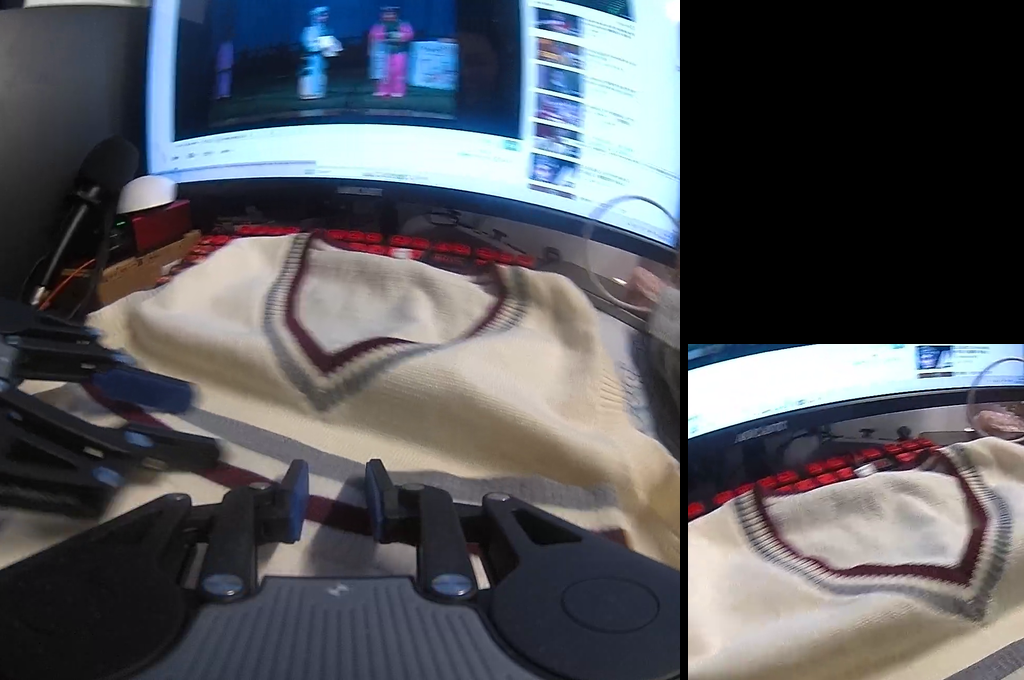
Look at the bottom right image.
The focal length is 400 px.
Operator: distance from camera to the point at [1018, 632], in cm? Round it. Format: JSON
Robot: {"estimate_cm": 19}
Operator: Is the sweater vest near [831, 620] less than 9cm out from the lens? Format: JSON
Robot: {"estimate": false}
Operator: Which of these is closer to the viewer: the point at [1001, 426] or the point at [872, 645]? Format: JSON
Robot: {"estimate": "point at [872, 645]"}
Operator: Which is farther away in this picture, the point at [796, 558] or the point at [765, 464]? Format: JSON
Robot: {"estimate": "point at [765, 464]"}
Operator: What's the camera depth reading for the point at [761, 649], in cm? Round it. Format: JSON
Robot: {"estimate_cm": 17}
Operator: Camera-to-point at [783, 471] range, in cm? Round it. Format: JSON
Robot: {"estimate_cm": 39}
